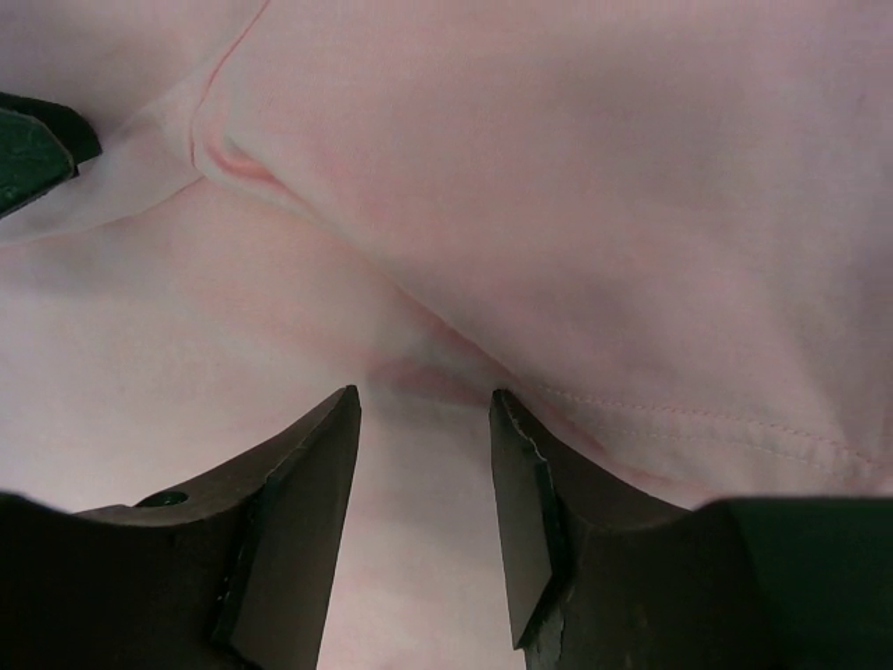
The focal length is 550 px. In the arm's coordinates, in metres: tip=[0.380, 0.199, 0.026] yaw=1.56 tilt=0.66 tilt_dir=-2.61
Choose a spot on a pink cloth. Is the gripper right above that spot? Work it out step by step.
Pink cloth: at (611, 210)
Going straight down, the gripper lands at: (436, 392)
Offset right in the picture ≈ 0.043 m
Offset up in the picture ≈ 0.053 m
Picture right, in the arm's axes = (cos(yaw), sin(yaw)) = (cos(1.56), sin(1.56)) = (0.011, 1.000)
Picture up, in the arm's axes = (-sin(yaw), cos(yaw)) = (-1.000, 0.011)
Move = offset right * picture right + offset up * picture up = 0.043 * (0.011, 1.000) + 0.053 * (-1.000, 0.011) = (-0.053, 0.044) m
Goal = tip + move = (0.380, 0.199) + (-0.053, 0.044) = (0.327, 0.243) m
Length of the move = sqrt((-0.053)^2 + 0.044^2) = 0.069 m
Lined up (within 0.02 m)? 0.069 >= 0.02, so no
